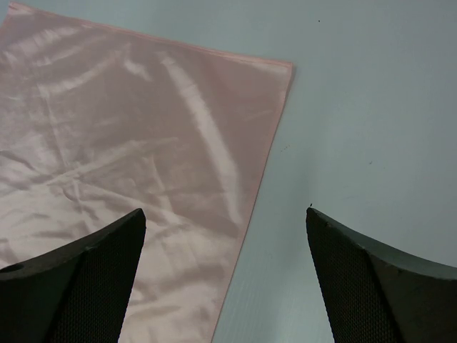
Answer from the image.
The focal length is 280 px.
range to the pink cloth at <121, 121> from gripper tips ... 29.6 cm
